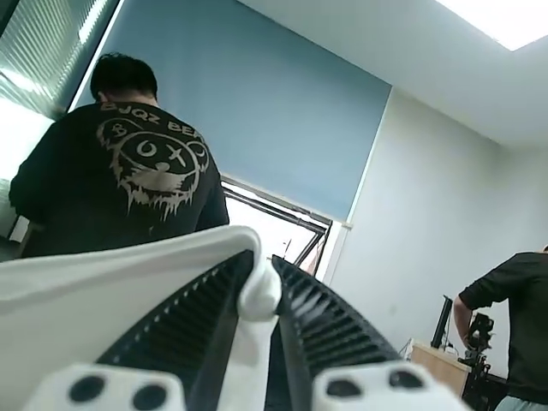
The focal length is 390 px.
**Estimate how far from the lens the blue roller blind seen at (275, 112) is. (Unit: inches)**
78.3

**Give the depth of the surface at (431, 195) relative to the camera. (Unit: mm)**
2244

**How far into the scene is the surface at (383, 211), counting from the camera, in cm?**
214.0

